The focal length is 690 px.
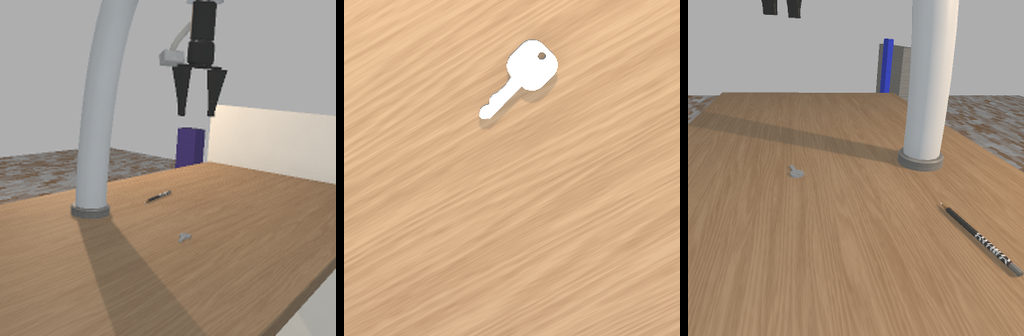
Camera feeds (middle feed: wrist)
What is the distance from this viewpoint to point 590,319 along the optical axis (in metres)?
0.40

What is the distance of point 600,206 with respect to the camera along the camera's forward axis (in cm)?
37.3

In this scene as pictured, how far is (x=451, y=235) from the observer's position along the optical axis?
37.5 centimetres

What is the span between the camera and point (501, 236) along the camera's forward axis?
1.235ft

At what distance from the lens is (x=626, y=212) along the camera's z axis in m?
0.38

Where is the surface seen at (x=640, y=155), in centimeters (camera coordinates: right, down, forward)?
(6.6, -0.7, 36.4)

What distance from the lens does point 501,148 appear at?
1.180ft

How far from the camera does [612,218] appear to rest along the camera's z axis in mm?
376

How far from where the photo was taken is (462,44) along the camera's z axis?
0.34m

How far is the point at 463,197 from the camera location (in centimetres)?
36.8
